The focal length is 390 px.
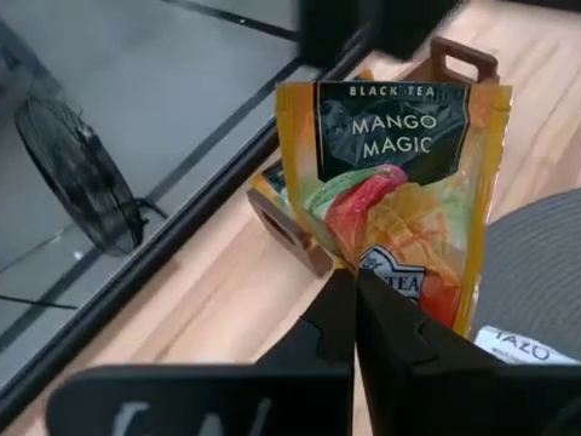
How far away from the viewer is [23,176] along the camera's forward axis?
196.3 centimetres

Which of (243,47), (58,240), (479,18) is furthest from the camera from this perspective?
(243,47)

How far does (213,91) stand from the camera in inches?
78.10

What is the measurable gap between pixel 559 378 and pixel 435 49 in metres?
0.401

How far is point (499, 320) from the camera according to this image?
0.273 meters

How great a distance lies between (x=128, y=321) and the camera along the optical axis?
360mm

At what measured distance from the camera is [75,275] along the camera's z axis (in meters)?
1.520

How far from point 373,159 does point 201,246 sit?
306 mm

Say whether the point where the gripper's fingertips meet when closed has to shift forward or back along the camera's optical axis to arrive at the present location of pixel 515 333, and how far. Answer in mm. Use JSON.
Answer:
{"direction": "forward", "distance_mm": 156}

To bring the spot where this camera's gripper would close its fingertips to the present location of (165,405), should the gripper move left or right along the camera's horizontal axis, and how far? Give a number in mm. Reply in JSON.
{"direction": "left", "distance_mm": 29}

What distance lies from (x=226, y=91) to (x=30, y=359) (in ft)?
5.816

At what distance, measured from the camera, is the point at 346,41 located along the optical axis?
112mm

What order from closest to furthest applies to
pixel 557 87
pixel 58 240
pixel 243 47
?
pixel 557 87 < pixel 58 240 < pixel 243 47

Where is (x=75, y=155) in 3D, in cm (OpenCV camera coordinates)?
(-63.7, -18.6, 121.2)

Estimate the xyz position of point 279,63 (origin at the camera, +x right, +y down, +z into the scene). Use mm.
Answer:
(-53, -774, 1979)

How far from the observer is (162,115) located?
197.7cm

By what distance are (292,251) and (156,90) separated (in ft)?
6.680

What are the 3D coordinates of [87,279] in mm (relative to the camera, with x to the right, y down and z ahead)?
(-743, 226, 1492)

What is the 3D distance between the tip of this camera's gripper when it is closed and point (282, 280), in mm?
237

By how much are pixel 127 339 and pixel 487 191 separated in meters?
0.334

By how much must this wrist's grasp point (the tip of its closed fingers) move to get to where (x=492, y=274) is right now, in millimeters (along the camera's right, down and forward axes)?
(139, 24, 185)

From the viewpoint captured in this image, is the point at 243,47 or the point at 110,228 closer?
the point at 110,228

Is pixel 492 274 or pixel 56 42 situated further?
pixel 56 42

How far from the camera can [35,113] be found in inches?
46.92

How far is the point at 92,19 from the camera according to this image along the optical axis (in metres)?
2.780

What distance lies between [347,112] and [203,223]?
1.044ft

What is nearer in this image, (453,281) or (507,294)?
(453,281)
